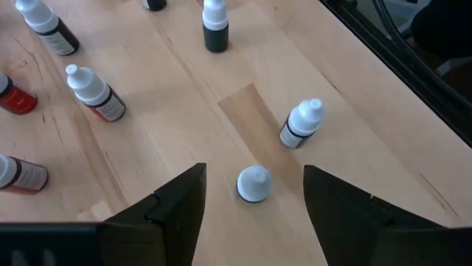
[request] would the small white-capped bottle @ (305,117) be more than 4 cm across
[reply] No
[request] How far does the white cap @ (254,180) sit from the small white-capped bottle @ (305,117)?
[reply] Best guess: 4.4 cm.
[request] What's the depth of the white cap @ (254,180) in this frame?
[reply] Maybe 11.0 cm.
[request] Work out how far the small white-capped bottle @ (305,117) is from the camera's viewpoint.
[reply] I'd estimate 12.7 cm.
